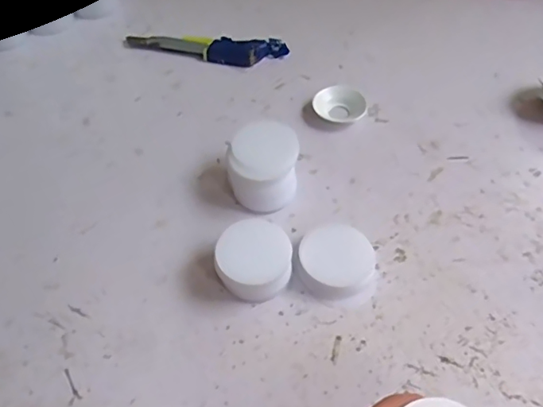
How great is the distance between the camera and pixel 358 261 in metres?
0.443

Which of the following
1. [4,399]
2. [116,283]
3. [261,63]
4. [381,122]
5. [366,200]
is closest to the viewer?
[4,399]

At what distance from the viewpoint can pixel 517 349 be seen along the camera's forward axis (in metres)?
0.400

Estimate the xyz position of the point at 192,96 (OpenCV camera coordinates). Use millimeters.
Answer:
(-89, -120, 589)

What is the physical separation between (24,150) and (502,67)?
549 millimetres

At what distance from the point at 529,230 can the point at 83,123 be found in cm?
46.2

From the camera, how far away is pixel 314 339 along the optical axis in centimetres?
40.8

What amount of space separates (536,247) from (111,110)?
45.1 centimetres

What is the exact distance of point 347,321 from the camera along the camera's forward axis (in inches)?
16.39

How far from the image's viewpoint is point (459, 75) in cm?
62.0

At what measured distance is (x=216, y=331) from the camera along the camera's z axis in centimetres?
41.3

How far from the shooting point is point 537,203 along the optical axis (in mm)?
495

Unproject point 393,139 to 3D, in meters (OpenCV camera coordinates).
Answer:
(0.129, -0.068, 0.553)

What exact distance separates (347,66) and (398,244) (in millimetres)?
257

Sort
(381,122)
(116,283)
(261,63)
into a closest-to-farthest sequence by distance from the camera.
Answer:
(116,283)
(381,122)
(261,63)

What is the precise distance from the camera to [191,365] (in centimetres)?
39.5

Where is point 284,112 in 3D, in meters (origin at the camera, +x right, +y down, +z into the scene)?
(0.014, -0.100, 0.572)

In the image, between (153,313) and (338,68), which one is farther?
(338,68)

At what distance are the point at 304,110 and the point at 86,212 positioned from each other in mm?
247

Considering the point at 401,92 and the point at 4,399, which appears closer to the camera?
the point at 4,399

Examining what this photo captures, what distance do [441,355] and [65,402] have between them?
280 mm

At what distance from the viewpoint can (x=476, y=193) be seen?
19.75 inches

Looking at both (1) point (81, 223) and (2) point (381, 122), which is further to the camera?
(2) point (381, 122)
